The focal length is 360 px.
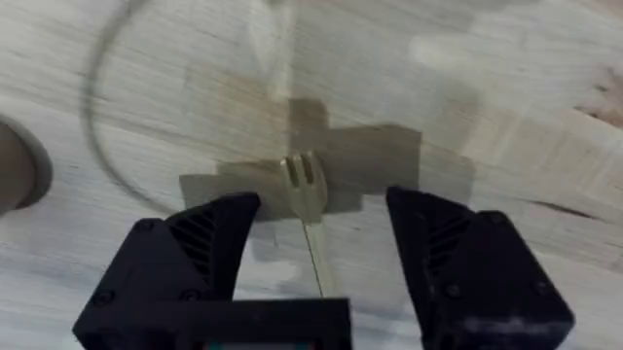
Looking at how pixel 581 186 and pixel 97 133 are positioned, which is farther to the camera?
pixel 581 186

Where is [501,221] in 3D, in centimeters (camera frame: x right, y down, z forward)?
(8.3, 2.3, 15.8)

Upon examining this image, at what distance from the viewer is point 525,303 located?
4.70 inches

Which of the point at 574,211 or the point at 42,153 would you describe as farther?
the point at 574,211

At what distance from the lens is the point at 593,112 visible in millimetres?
201

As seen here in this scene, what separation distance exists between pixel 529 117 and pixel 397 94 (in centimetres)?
7.8

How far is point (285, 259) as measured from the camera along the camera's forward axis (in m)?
0.23

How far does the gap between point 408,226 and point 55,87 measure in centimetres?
17.8

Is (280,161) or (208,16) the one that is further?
(280,161)

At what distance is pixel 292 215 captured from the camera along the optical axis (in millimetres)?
213

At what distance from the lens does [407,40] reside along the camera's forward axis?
17.3cm

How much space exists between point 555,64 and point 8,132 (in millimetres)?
276

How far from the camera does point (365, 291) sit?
0.809ft

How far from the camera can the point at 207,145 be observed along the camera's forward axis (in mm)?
188

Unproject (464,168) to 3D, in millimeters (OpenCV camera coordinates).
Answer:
(88, 0, 210)

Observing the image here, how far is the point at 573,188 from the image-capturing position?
0.734ft

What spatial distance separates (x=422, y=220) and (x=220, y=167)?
0.357 feet
